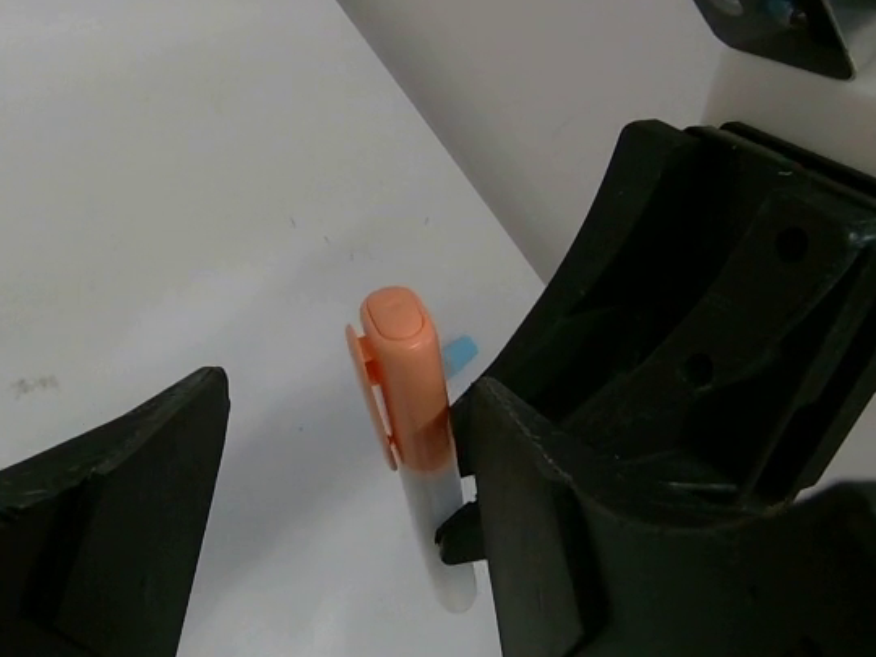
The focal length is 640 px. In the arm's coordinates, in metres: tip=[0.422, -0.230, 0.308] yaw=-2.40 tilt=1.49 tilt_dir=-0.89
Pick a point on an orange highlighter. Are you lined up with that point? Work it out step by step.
Orange highlighter: pixel (396, 357)
Where the gripper would land, going straight down: (343, 385)
Offset right in the picture ≈ -0.001 m
Offset up in the picture ≈ -0.003 m
Picture right, in the arm's axes = (cos(yaw), sin(yaw)) = (cos(-2.40), sin(-2.40)) = (-0.737, -0.675)
Picture up, in the arm's axes = (-sin(yaw), cos(yaw)) = (0.675, -0.737)
Move = offset right · picture right + offset up · picture up = -0.001 · (-0.737, -0.675) + (-0.003) · (0.675, -0.737) = (-0.001, 0.003) m
New position = tip + move = (0.422, -0.230) + (-0.001, 0.003) = (0.421, -0.227) m
Length of the move = √((-0.001)² + 0.003²) = 0.003 m
Lined up (within 0.02 m)? 0.003 < 0.02, so yes
